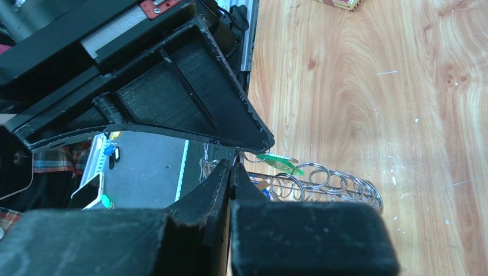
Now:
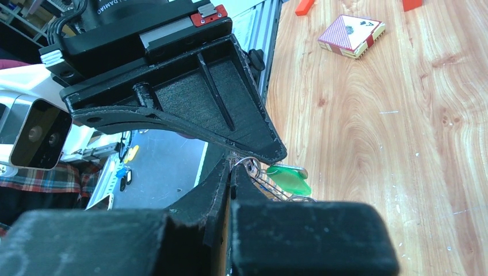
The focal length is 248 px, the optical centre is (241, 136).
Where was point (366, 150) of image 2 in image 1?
[361, 117]
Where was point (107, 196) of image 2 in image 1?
[98, 175]
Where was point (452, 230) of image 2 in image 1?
[451, 202]
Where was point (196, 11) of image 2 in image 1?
moved
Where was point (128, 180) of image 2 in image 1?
[116, 157]
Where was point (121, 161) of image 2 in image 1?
[108, 138]
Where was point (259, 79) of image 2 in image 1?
[243, 40]
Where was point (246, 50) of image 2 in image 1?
[227, 8]
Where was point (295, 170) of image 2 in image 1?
moved
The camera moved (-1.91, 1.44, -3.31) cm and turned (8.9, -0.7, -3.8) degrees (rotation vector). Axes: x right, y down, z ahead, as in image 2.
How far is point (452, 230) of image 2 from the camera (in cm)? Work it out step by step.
In image 1: (451, 202)
Lens distortion: small
With the camera's turn undone = (451, 202) rotated by (-8.9, 0.7, 3.8) degrees = (463, 262)
Disparity in y = 262 - 230 = 32 px
Pixels from centre = 262 - 136 = 126 px
Depth = (focal length * move down - pixels from centre * move ahead) / disparity = (248 * 1.44 - 126 * (-3.31)) / 32 = (357.12 - (-417.06)) / 32 = 774.18 / 32 = 24.2 cm
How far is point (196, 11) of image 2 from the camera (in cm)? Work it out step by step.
In image 1: it moved, so can't triangulate
Depth ≈ 13.4 cm
